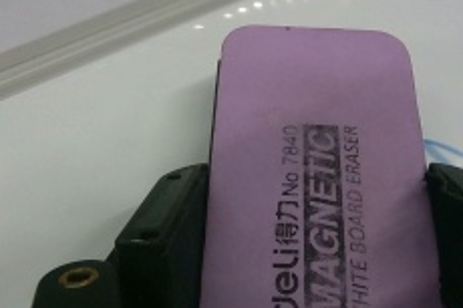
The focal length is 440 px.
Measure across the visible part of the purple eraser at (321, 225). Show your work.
True size ≈ 4.4 cm
Edge pixels: (208, 225), (431, 225)
Size in pixels = 431 - 208 = 223 px
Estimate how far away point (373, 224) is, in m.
0.086
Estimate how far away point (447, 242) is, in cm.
8.2
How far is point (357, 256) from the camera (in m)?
0.084
